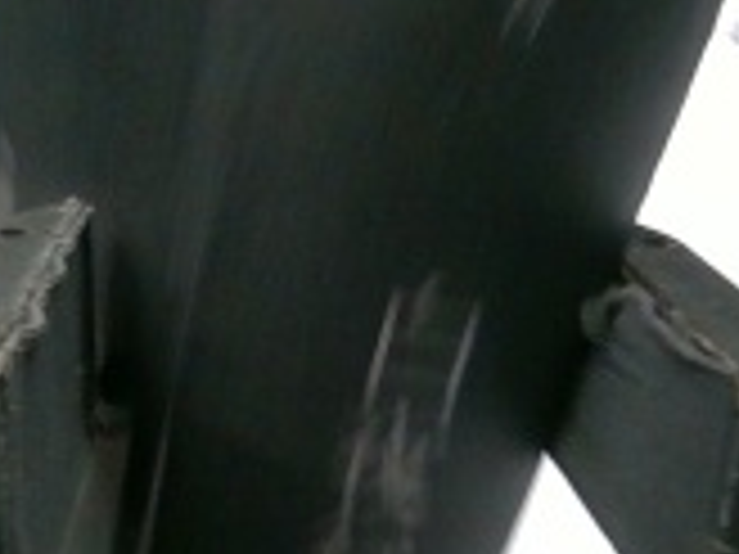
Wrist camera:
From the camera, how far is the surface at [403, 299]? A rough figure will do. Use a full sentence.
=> The distance from the camera to the surface at [403, 299] is 8 cm.
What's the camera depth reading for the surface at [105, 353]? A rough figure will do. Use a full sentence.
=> The surface at [105, 353] lies at roughly 10 cm from the camera.
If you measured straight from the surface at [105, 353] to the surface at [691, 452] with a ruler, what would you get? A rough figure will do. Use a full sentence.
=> The estimated distance from the surface at [691, 452] to the surface at [105, 353] is 6 cm.
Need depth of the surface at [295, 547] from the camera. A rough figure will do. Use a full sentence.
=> The camera is separated from the surface at [295, 547] by 9 cm.
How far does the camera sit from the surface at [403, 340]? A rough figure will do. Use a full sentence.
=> The image puts the surface at [403, 340] at a depth of 9 cm.
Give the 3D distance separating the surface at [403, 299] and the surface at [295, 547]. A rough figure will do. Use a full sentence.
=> The direct distance between the surface at [403, 299] and the surface at [295, 547] works out to 3 cm.
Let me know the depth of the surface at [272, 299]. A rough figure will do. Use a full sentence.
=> The range from the camera to the surface at [272, 299] is 8 cm.
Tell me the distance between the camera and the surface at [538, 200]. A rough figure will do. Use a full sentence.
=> The surface at [538, 200] has a depth from the camera of 8 cm.
